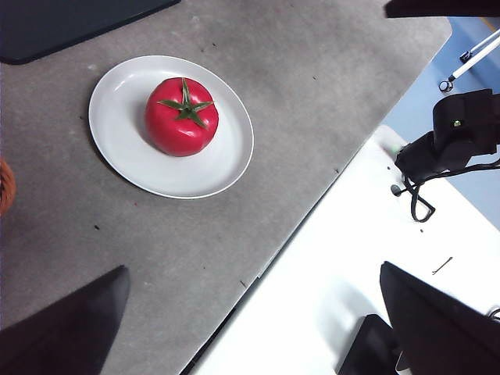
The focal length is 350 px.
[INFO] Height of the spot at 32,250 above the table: 0.0 inches.
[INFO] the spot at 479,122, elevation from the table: 5.4 inches.
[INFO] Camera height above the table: 14.3 inches.
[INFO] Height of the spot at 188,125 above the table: 2.5 inches.
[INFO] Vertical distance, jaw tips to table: 9.8 inches.
